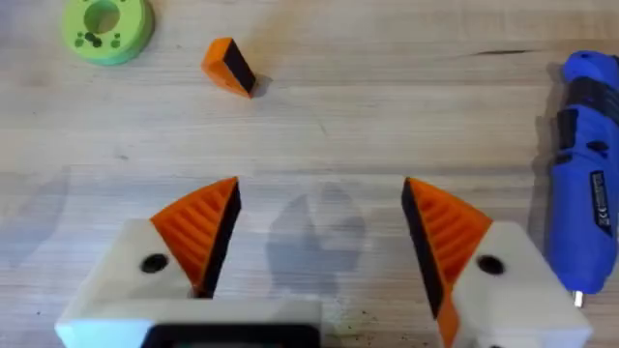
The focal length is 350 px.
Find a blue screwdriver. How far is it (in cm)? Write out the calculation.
Location: (588, 222)
Opposite edges: (577, 291), (594, 51)
Size in the image = √((594 - 577)² + (291 - 51)²) = 241 px
Actual size ≈ 20.3 cm
Distance = focal length · actual size / size in the image = 350 · 20.3 / 241 = 29.5 cm
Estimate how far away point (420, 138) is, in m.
0.337
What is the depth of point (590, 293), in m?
0.279
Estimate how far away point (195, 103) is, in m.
0.358
